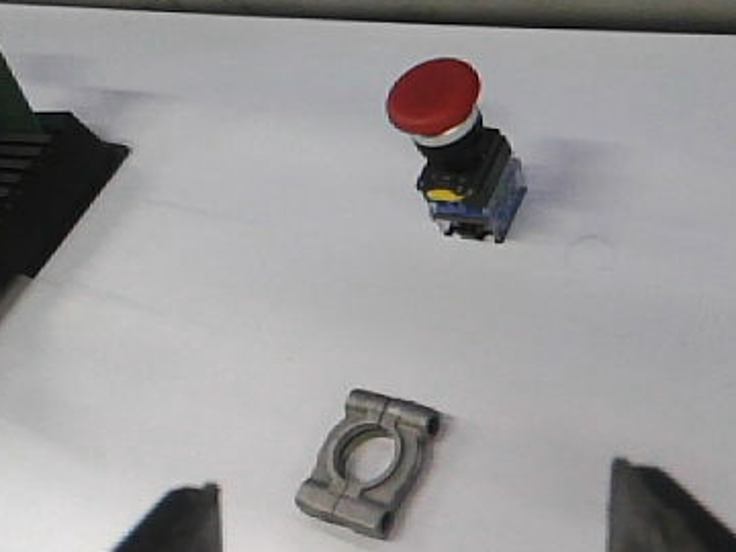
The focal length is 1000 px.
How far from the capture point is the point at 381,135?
1.648 feet

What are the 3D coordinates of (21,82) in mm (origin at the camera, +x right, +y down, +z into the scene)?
(-225, -125, 663)

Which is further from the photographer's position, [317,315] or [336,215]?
[336,215]

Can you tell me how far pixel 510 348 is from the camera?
1.303 ft

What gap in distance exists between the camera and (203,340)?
46.4 cm

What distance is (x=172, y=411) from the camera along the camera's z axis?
0.444 m

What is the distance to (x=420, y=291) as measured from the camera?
17.02 inches

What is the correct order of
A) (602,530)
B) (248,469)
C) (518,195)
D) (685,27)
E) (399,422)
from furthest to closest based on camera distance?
1. (685,27)
2. (518,195)
3. (248,469)
4. (399,422)
5. (602,530)

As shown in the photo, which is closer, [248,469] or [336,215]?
[248,469]

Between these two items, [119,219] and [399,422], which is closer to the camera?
[399,422]

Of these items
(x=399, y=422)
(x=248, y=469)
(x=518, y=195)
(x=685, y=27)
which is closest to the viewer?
(x=399, y=422)

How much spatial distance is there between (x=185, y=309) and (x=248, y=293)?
3.3 centimetres

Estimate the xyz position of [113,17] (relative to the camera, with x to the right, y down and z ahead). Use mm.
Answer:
(-167, -170, 670)

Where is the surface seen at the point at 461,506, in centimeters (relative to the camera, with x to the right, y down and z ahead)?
(3.4, 8.3, 36.5)

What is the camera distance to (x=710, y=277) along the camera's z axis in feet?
1.256

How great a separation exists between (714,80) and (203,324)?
0.255 m

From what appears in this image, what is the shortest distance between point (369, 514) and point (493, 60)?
0.249m

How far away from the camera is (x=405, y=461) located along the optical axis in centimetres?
37.4

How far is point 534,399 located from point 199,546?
28.9 centimetres

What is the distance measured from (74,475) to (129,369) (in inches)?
2.13

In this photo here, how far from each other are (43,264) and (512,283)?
263 mm

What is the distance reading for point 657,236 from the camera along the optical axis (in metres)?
0.403

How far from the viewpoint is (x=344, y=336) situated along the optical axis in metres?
0.433
